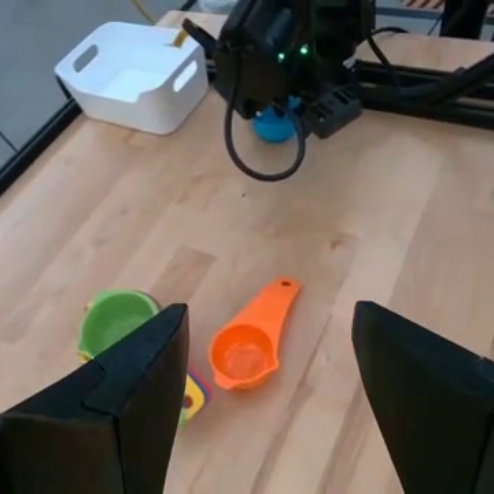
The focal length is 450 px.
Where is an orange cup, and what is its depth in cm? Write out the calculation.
Pixel: (244, 349)
Edges: (215, 383), (290, 308)
Apparent size = sqrt((290 - 215)^2 + (383 - 308)^2) = 106 px
True size ≈ 10.2 cm
Distance from the camera = focal length * true size / apparent size = 450 * 10.2 / 106 = 43.3 cm
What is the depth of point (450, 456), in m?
0.07
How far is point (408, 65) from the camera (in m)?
0.62
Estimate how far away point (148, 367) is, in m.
0.07
